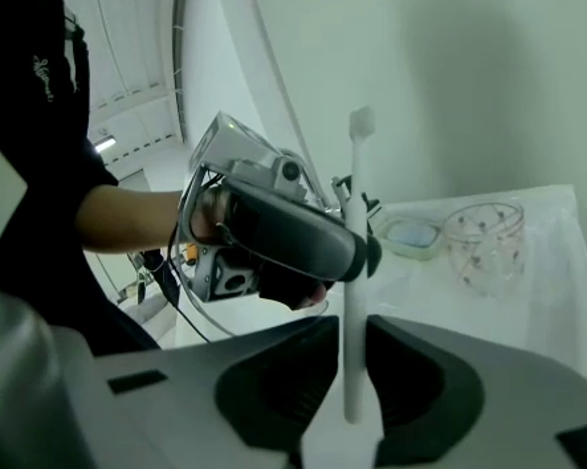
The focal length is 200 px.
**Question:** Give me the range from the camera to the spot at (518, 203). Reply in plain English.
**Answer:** 17.1 cm from the camera.

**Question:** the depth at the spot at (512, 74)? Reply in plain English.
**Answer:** Maybe 14.5 cm.

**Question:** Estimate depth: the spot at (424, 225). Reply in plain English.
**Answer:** Maybe 29.2 cm.

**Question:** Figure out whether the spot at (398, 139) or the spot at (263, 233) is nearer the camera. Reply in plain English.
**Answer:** Going with the spot at (263, 233).

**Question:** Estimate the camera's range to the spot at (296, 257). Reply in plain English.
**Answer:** Somewhere near 9.3 cm.

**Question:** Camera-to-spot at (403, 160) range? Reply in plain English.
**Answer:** The spot at (403, 160) sits about 44.6 cm away.

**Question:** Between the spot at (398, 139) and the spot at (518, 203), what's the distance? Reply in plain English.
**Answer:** The distance is about 33.7 cm.

